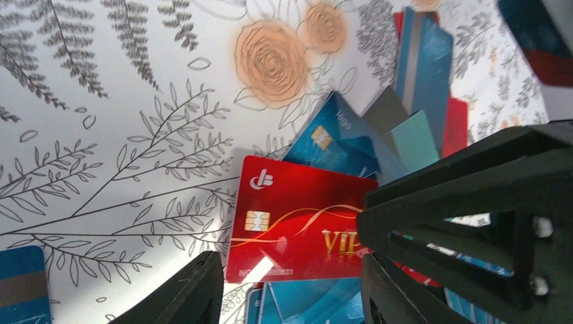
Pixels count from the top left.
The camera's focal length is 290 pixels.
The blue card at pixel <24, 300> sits 8.4 cm from the gripper's fingertips.
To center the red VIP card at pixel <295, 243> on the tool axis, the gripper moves 0.1 cm to the right and 2.2 cm down.
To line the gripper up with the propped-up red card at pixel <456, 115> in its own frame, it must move 1.0 cm up.
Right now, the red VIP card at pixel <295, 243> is 4.3 cm from the gripper tips.
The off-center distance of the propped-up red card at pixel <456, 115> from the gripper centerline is 12.5 cm to the right.
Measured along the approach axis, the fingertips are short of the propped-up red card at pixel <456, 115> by 14.5 cm.
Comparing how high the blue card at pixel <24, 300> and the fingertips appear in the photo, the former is lower.
